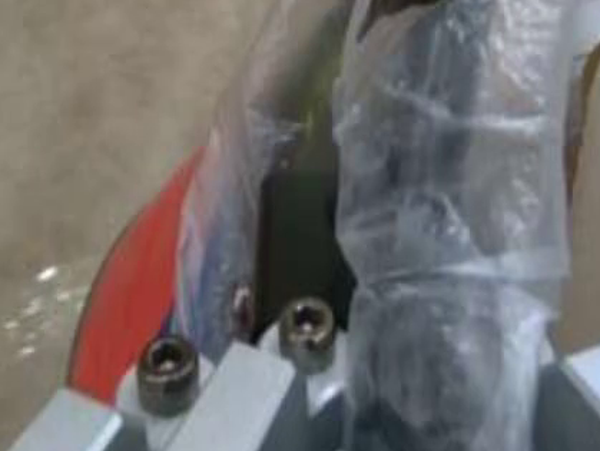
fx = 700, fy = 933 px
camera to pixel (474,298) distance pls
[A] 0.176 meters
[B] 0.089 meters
[B] 0.089 meters
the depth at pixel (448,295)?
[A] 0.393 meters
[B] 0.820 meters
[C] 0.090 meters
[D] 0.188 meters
[C] 0.090 meters
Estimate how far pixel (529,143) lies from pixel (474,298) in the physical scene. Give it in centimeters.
1.7 centimeters
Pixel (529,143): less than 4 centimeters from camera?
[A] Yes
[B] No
[B] No
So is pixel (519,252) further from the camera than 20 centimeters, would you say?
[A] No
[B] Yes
[A] No
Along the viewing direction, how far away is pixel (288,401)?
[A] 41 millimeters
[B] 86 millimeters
[B] 86 millimeters
